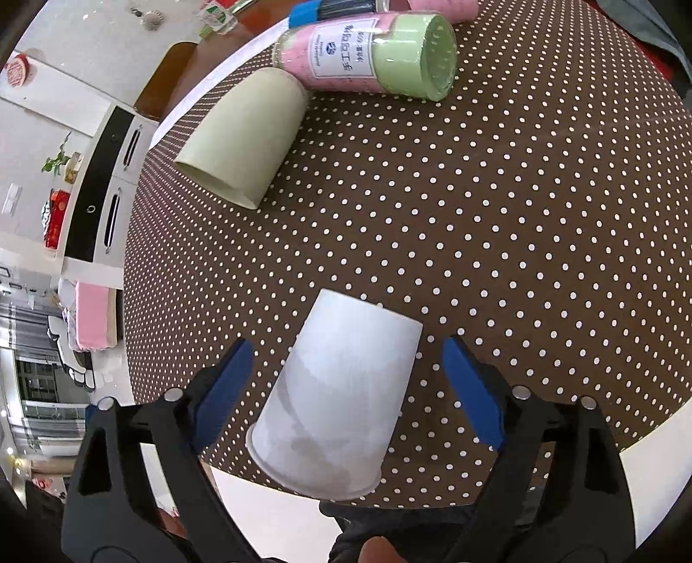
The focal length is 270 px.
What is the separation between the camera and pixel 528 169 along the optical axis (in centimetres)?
12.7

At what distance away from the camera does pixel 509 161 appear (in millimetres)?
133

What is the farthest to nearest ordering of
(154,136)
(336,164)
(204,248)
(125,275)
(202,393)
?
(154,136), (125,275), (204,248), (336,164), (202,393)

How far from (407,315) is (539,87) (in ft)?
0.643

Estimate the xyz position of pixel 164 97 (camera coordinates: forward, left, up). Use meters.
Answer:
(0.545, 0.560, 0.520)

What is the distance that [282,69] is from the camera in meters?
0.169

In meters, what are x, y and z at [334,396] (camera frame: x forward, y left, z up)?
(0.097, 0.005, -0.051)

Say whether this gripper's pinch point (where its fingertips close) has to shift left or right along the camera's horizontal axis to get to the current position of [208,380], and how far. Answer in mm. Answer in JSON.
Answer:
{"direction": "left", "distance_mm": 49}

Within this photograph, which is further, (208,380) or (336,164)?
(336,164)

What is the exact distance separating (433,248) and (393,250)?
0.024 metres

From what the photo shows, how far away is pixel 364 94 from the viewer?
0.618 feet

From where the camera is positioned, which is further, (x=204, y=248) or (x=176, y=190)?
(x=176, y=190)

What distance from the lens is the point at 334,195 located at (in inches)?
7.21

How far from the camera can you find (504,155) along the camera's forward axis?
5.31 inches

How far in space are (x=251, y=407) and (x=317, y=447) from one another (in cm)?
12.1

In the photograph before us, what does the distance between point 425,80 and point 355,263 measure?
0.124m

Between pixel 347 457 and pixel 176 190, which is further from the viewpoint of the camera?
pixel 176 190

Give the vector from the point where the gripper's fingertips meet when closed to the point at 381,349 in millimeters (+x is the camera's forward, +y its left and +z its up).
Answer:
(-26, -12, 4)

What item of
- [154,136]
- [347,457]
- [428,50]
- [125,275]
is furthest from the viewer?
[154,136]

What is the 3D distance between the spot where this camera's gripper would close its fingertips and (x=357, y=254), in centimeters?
5.9

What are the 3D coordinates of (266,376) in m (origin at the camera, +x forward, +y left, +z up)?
(0.183, 0.061, -0.082)

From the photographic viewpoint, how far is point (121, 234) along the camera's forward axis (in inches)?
34.12

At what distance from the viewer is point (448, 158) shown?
15.1 cm

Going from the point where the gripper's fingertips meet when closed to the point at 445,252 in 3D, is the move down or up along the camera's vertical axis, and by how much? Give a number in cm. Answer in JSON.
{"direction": "up", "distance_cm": 4.5}

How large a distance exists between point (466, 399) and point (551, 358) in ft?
0.228

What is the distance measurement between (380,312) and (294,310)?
0.303ft

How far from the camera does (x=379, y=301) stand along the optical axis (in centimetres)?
15.6
